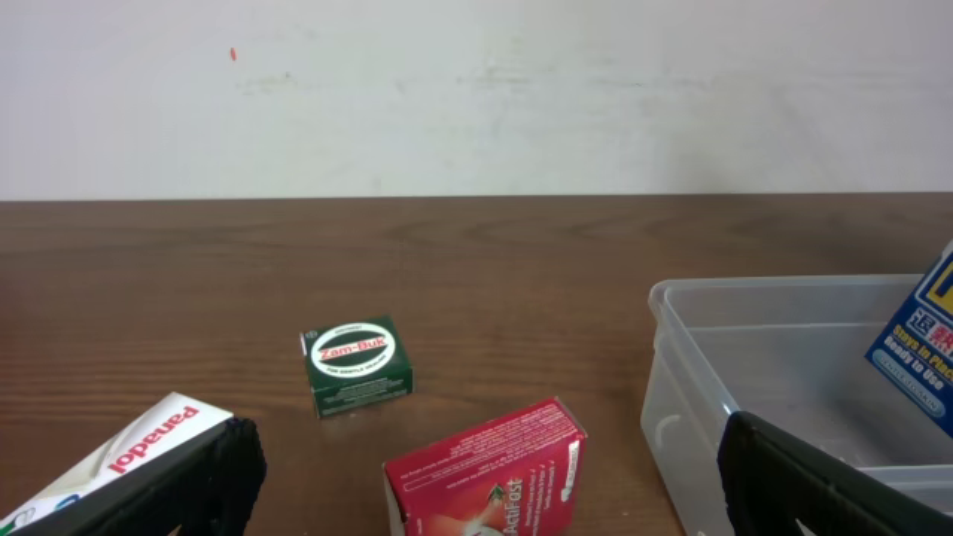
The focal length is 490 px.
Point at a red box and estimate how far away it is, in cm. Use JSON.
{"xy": [487, 484], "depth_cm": 19.5}
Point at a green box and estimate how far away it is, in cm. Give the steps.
Location: (359, 367)
Opposite edges: (309, 375), (405, 353)
Size in pixels = √((405 - 309)² + (375 - 353)²) = 98 px
True size ≈ 6.2 cm
Distance from the camera = focal length × true size / size in pixels = 490 × 6.2 / 98 = 31.0 cm
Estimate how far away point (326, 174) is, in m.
0.592
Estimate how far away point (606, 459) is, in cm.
28.8
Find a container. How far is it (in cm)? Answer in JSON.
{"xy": [763, 340], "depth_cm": 28.9}
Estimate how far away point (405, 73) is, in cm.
54.0
